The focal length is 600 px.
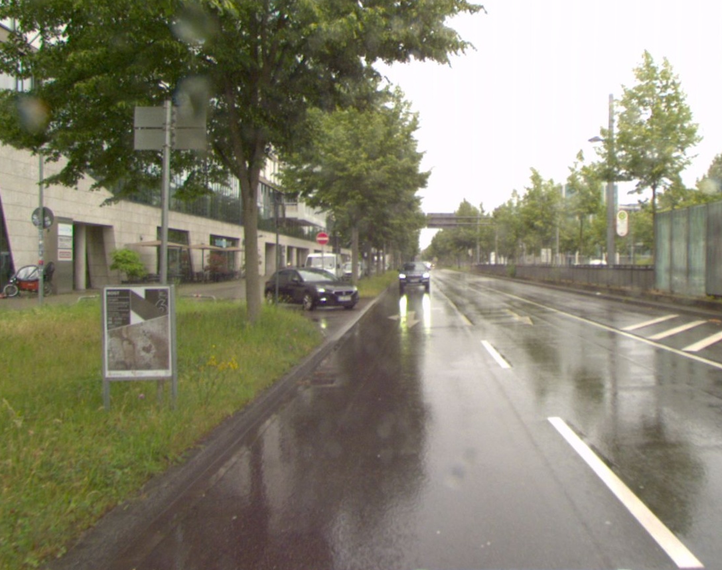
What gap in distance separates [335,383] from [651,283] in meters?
15.3

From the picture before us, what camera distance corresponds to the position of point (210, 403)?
19.1ft

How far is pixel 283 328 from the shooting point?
509 inches

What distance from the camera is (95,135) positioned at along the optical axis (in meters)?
11.2

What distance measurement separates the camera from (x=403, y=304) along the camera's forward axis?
36.4 metres

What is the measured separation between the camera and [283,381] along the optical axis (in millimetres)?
8321

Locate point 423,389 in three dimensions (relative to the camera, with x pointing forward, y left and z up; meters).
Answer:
(8.07, -0.89, -1.40)

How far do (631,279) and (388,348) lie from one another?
13.9m

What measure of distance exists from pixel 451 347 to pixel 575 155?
71.4 ft

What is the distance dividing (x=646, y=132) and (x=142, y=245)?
28495 millimetres

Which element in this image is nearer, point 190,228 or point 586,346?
point 586,346

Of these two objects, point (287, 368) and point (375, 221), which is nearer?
point (287, 368)

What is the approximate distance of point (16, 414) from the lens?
6018 millimetres

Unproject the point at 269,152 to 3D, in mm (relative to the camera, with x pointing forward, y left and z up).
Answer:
(11719, 1663, 2527)

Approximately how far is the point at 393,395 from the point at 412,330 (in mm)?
7047

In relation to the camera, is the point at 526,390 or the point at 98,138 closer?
the point at 526,390

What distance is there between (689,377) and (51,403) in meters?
7.98

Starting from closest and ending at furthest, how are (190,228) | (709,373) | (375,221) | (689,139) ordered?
(709,373), (689,139), (375,221), (190,228)

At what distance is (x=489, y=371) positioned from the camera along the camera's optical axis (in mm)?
9135

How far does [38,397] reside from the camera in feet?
22.3

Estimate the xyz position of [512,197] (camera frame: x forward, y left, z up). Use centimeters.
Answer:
(5102, -1341, 757)

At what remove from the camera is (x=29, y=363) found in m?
8.77

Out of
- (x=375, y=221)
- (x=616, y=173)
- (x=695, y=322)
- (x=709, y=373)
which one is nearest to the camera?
(x=709, y=373)
